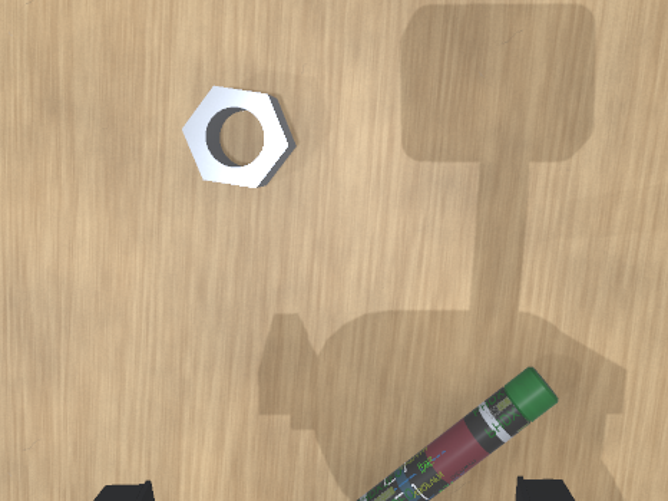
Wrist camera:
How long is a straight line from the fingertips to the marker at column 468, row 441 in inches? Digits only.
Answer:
4.5
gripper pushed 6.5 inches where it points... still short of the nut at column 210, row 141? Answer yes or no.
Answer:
No.
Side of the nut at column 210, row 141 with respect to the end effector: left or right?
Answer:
left
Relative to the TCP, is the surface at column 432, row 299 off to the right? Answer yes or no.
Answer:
Yes.
